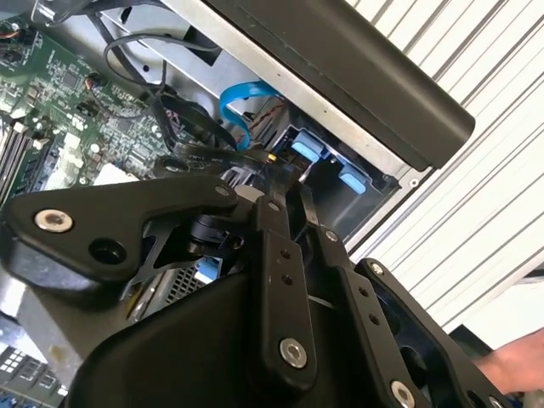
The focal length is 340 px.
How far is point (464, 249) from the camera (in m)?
0.381
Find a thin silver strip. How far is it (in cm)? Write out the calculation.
Location: (195, 12)
Opposite edges: (280, 92), (293, 74)
Size in the image = √((293 − 280)² + (92 − 74)²) = 22 px
Actual size ≈ 1.0 cm
Distance from the camera = focal length × actual size / size in the image = 340 × 1.0 / 22 = 15.5 cm
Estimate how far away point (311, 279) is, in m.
0.115
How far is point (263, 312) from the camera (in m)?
0.071
